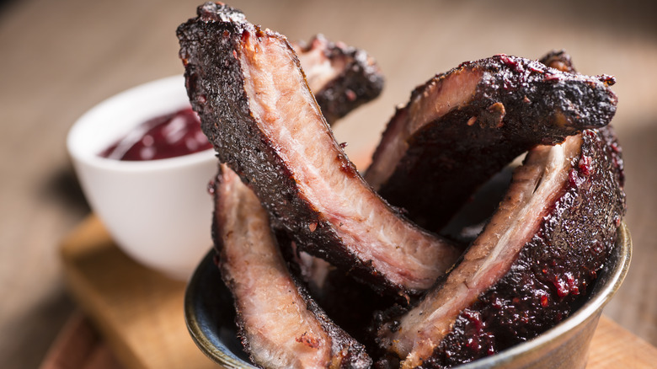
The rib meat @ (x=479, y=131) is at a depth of 318 mm.
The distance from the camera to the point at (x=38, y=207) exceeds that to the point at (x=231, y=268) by 256 mm.
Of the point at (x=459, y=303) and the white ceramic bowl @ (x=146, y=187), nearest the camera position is the point at (x=459, y=303).
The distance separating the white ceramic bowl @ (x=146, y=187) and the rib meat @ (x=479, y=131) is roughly 160 mm.
